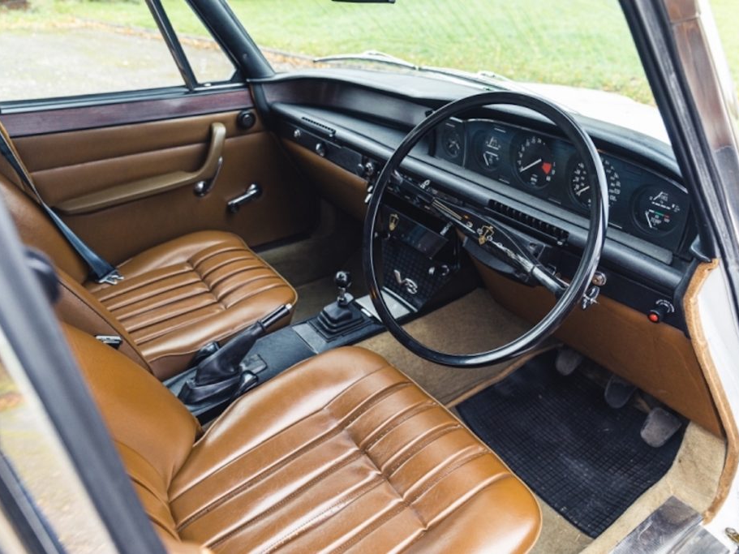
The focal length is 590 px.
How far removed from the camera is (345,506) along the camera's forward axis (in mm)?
1090

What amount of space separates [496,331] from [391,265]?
1.53 feet

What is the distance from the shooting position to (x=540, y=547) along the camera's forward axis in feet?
4.91

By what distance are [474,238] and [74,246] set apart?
1234 millimetres

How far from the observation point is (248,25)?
7.56ft

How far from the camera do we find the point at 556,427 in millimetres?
1776

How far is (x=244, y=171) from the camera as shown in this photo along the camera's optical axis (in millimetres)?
2452

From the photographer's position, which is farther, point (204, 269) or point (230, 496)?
point (204, 269)

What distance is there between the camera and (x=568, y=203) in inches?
55.4

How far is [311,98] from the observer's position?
2.34 m

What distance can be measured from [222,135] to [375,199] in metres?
1.07

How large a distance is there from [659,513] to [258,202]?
184 cm

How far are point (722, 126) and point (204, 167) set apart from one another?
1822 millimetres

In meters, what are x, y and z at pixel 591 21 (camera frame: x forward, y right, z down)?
(1.40, 0.53, -0.60)

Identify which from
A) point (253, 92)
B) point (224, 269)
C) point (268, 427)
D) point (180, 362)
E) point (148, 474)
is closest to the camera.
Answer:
point (148, 474)

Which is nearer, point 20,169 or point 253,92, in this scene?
point 20,169

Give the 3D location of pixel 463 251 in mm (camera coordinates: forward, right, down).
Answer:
(1753, 278, -75)

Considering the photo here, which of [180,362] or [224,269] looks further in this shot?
[224,269]

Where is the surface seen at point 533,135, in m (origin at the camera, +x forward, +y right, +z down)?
(1.45, 0.40, -0.35)

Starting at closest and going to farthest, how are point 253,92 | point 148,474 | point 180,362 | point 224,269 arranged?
point 148,474
point 180,362
point 224,269
point 253,92

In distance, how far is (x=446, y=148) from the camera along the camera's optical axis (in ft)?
5.67

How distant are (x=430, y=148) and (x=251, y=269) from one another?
69 centimetres

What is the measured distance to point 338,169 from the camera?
215 cm
